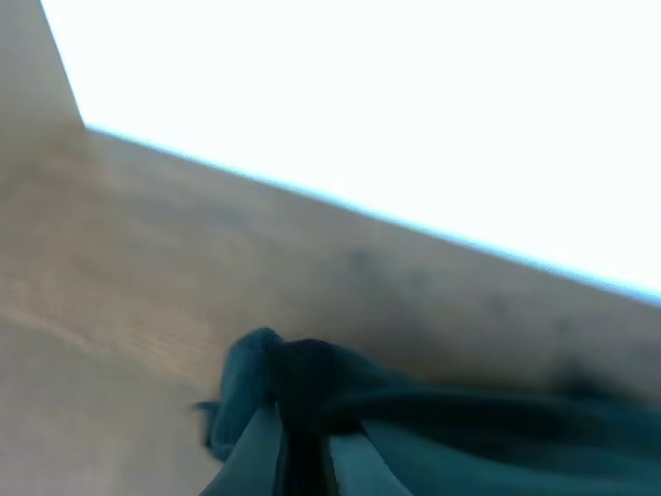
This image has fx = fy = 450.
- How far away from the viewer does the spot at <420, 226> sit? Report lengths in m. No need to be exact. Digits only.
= 0.70
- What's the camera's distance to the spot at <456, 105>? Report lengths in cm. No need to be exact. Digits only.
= 55
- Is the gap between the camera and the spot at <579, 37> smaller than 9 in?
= No
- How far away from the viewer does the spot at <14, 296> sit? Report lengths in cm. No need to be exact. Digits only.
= 53
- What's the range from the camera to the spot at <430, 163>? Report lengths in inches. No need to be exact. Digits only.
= 24
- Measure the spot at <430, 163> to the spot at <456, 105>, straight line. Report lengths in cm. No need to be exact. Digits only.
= 9
